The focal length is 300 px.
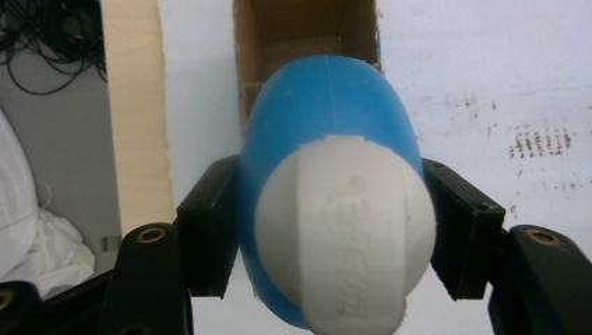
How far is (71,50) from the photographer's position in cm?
120.1

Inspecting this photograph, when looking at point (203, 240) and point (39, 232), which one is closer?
point (203, 240)

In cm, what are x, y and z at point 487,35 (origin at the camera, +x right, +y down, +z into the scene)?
(23.3, -16.1, 36.5)

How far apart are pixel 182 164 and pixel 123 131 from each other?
10.0 cm

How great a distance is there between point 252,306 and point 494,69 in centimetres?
41.8

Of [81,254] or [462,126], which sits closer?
[462,126]

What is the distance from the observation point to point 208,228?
7.1 centimetres

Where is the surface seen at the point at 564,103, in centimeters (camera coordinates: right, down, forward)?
(32.2, -7.7, 36.1)

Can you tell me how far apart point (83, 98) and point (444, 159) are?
1.351 m

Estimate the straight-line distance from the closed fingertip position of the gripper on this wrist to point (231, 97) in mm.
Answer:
308

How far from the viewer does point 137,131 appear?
41.5 cm

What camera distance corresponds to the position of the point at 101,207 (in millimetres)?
1196

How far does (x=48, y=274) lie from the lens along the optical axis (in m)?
1.151

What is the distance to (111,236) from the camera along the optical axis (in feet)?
3.932

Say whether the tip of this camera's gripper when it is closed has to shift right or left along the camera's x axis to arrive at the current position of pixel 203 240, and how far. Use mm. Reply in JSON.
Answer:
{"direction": "left", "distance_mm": 32}

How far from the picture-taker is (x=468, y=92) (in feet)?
1.202

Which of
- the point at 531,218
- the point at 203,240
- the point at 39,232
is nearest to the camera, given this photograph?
the point at 203,240

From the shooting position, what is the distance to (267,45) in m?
0.393

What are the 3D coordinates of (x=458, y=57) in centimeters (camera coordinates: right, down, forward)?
(19.8, -13.4, 36.7)

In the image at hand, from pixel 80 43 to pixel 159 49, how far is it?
1.101 meters

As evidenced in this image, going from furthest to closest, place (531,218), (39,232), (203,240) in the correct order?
(39,232), (531,218), (203,240)

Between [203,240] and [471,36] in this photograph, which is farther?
[471,36]

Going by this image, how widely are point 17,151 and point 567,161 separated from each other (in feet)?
5.448

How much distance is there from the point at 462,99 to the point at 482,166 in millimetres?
85

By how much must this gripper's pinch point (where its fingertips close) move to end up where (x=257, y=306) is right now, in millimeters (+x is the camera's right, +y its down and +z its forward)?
(-58, 166, 265)

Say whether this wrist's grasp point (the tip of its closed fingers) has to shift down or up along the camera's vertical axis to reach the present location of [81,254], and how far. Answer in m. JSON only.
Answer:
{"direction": "down", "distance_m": 0.327}

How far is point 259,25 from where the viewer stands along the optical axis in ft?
1.181
